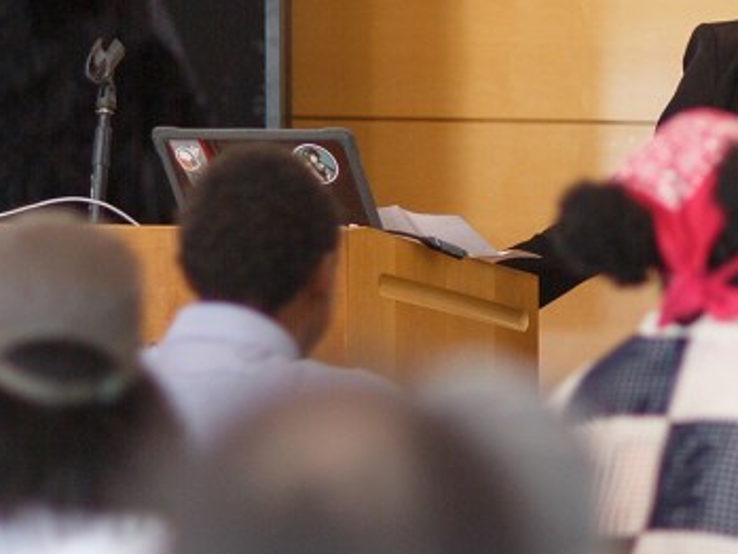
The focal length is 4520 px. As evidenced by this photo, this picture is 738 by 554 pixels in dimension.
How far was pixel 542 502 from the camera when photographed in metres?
1.76

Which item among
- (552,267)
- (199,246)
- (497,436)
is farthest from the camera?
(552,267)

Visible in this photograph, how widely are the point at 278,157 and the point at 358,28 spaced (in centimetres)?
480

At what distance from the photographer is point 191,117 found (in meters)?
9.24

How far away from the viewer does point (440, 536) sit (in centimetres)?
165

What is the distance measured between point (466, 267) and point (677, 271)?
2.41 metres

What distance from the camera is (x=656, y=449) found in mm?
4166

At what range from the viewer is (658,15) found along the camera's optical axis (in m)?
9.64

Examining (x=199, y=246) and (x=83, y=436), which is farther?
(x=199, y=246)

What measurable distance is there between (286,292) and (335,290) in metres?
0.80

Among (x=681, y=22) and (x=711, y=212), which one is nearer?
(x=711, y=212)

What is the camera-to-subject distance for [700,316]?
4.34m

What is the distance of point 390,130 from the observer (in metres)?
9.96

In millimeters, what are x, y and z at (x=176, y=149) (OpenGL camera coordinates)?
(-297, 197, -6999)

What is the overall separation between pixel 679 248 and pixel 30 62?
4874 millimetres

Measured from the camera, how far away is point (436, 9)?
992cm

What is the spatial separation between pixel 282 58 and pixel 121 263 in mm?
5261

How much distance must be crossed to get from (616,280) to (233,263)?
1.92ft

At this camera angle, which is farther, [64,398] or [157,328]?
[157,328]

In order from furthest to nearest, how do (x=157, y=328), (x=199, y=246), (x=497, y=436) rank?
(x=157, y=328), (x=199, y=246), (x=497, y=436)

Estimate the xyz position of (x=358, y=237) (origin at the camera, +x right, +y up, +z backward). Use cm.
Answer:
(-1, 5, -624)

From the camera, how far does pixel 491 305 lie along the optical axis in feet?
23.3

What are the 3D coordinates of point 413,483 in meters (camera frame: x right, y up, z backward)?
(0.02, -0.08, -1.65)
